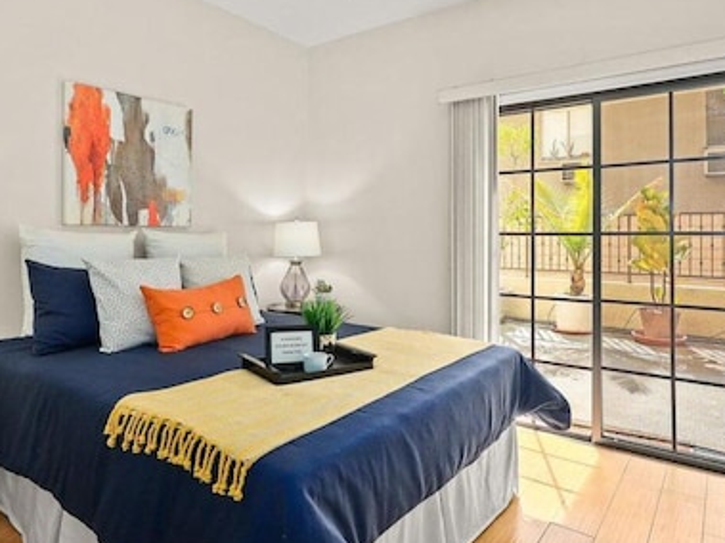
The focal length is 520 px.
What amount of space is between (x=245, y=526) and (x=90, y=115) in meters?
2.50

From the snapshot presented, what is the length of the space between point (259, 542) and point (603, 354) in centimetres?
252

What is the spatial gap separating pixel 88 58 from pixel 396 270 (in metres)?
2.36

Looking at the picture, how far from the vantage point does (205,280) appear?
2.84 m

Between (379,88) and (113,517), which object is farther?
(379,88)

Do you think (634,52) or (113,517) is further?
(634,52)

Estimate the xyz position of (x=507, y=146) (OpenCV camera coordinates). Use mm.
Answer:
(977, -852, 3500)

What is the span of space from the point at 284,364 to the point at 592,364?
79.5 inches

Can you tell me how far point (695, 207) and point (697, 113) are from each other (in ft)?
1.65

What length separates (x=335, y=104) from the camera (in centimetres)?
413

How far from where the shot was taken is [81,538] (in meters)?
1.80

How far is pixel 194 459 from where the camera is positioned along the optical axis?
1.42m

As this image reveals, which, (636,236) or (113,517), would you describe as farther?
(636,236)

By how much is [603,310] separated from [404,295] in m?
1.31

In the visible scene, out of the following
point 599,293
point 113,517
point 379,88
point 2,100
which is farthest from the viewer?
point 379,88

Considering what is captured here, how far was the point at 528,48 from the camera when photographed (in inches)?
124

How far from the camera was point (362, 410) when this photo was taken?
65.5 inches

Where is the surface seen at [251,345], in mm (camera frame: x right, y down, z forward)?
(-526, 341, 2498)

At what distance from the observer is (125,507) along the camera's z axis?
154cm

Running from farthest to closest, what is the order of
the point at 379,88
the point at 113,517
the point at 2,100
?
the point at 379,88 → the point at 2,100 → the point at 113,517

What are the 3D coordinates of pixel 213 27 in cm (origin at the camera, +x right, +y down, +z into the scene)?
(-103, -169, 351)

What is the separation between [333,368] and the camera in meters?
2.04

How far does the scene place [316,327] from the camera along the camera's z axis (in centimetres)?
216
